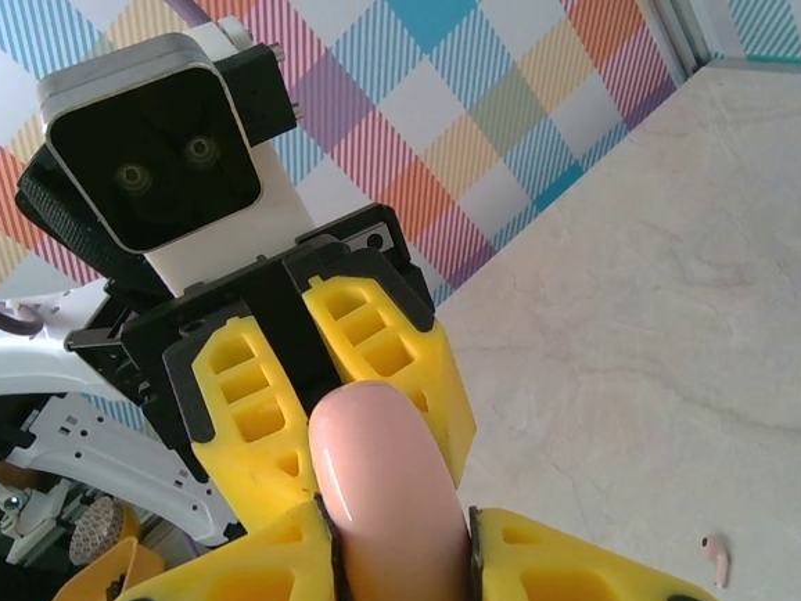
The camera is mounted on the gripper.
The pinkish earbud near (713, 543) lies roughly 36.9 cm from the fingertips.
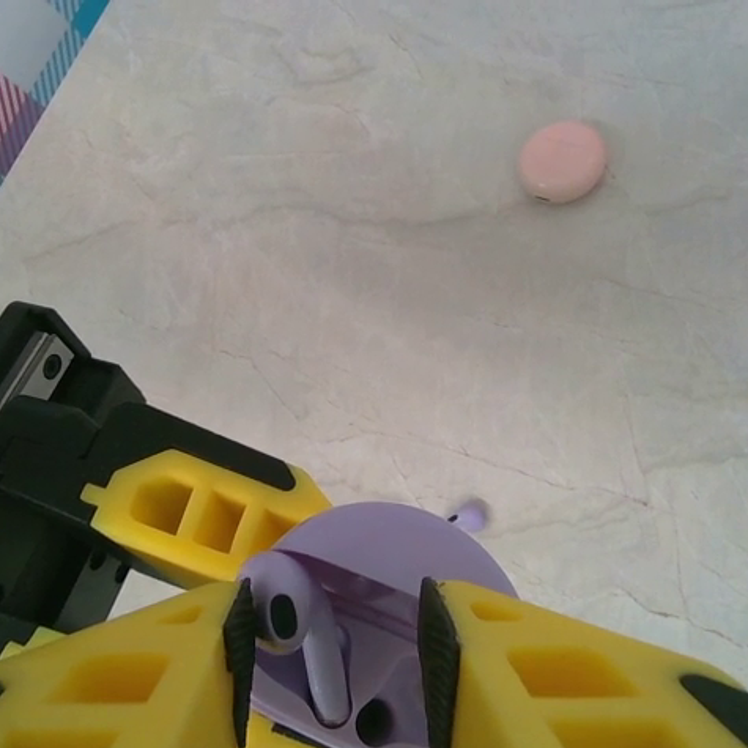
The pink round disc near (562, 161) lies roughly 34.4 cm from the fingertips.
